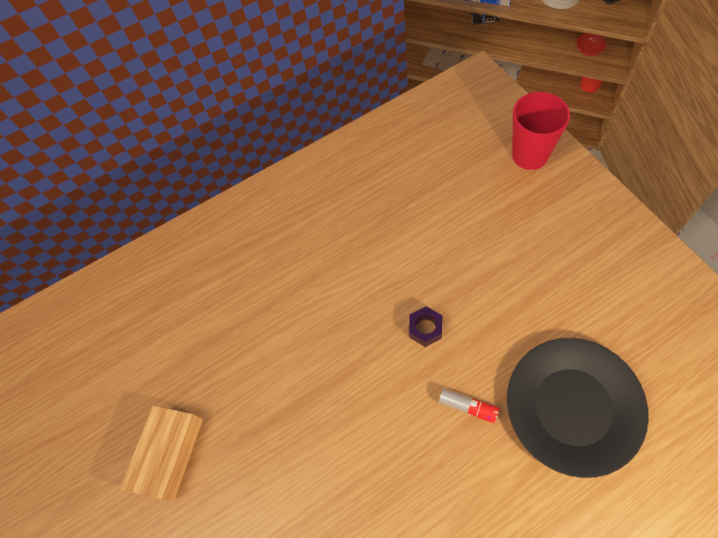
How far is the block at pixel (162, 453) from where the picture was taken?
approx. 59.7 centimetres
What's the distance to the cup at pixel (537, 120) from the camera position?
approx. 71.8 centimetres
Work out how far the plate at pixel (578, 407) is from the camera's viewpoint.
approx. 59.0 centimetres
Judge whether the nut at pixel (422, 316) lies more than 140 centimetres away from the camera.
no
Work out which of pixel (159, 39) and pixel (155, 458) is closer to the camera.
pixel (155, 458)
